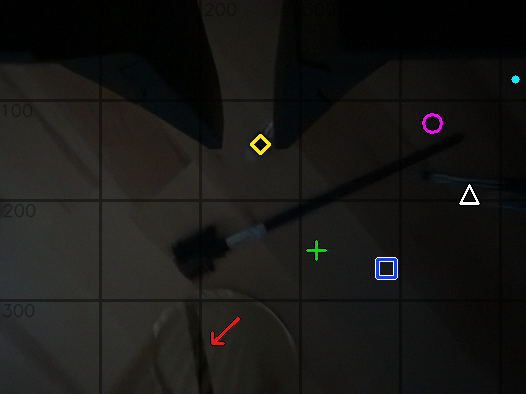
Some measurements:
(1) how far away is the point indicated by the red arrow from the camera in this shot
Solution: The photo places the point indicated by the red arrow at a depth of 17.7 cm.
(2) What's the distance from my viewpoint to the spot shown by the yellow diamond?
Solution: In this image, the depth of the spot shown by the yellow diamond is roughly 17.1 cm.
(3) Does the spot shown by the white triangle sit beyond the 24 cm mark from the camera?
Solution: nope
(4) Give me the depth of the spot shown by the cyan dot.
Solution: In camera coordinates, the spot shown by the cyan dot has a depth of 15.8 cm.
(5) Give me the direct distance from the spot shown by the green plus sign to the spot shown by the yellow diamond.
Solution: The actual distance between the spot shown by the green plus sign and the spot shown by the yellow diamond is close to 5.9 cm.
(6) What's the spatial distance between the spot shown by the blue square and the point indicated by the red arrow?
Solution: Going straight from the spot shown by the blue square to the point indicated by the red arrow covers 9.5 cm.
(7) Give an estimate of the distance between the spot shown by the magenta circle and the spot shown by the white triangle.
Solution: In the real scene, the spot shown by the magenta circle and the spot shown by the white triangle are separated by 3.9 cm, point to point.
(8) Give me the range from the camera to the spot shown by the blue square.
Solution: From the lens, the spot shown by the blue square is about 17.6 cm away.
